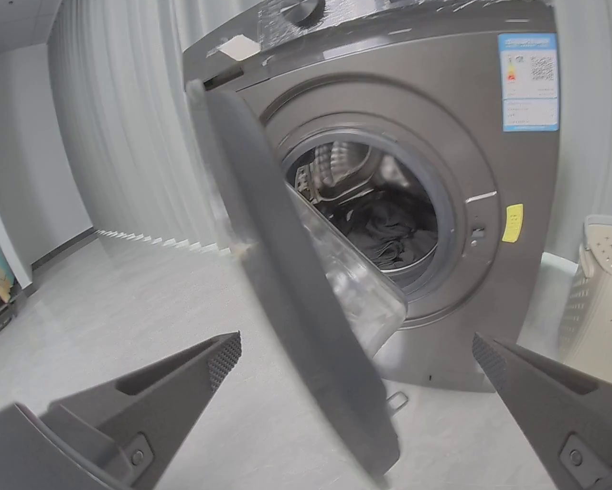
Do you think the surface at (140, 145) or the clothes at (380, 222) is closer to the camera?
The clothes at (380, 222).
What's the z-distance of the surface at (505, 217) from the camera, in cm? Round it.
25 centimetres.
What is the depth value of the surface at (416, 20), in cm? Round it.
18 centimetres.
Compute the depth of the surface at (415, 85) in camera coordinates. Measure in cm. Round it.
23 centimetres.
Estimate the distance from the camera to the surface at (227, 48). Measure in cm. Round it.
32 centimetres.
